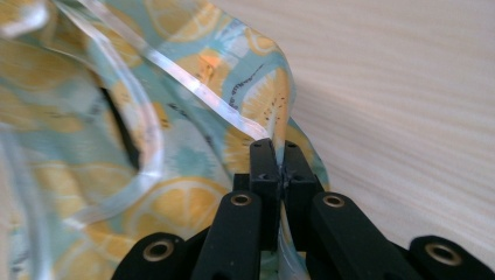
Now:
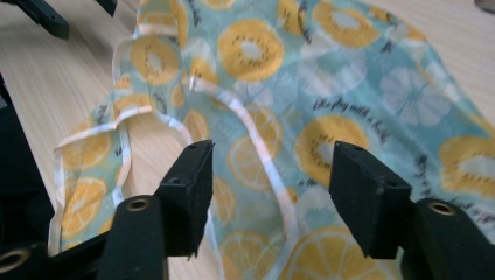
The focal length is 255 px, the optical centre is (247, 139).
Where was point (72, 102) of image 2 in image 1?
out of view
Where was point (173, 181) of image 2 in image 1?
on the gripper
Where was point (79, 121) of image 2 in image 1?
out of view
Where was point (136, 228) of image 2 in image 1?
on the gripper
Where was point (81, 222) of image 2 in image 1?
out of view
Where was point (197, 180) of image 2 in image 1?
on the gripper
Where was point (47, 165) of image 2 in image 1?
out of view
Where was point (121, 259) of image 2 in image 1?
on the gripper
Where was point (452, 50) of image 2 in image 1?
[306, 23]
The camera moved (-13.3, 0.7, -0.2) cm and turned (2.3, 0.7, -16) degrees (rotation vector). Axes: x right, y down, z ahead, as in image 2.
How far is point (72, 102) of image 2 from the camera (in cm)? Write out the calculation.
Same point in image 1: out of view, so can't triangulate
Depth by eye ≈ 26.9 cm
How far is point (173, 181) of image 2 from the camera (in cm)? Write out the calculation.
Same point in image 1: it moves with the camera, so can't triangulate
Depth by eye ≈ 7.2 cm
